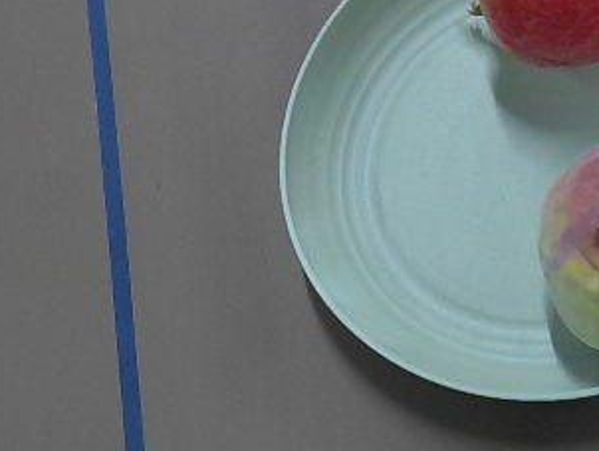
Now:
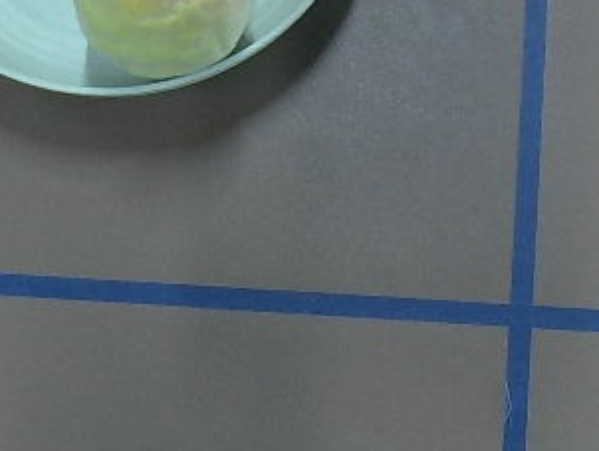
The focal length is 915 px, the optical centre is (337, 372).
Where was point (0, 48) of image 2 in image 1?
[468, 363]
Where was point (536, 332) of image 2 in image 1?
out of view
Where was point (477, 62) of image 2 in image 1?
out of view
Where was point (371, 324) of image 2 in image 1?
out of view
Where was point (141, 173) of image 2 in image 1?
out of view
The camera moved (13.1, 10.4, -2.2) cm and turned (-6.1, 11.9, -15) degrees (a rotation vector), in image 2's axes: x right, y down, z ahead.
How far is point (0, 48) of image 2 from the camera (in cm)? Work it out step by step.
In image 1: (468, 363)
Lens distortion: small
With the camera's turn undone = (468, 363) rotated by (6.1, -11.9, 15) degrees = (290, 276)
Disparity in x = 290 - 0 = 290 px
Pixels from centre = 290 - 337 = -47 px
Depth = (focal length * move right - pixels from centre * move ahead) / disparity = (915 * 13.1 - (-47) * (-2.2)) / 290 = (11986.5 - 103.4) / 290 = 11883.1 / 290 = 41.0 cm
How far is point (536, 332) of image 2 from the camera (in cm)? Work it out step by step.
In image 1: out of view, so can't triangulate
Depth ≈ 40.5 cm
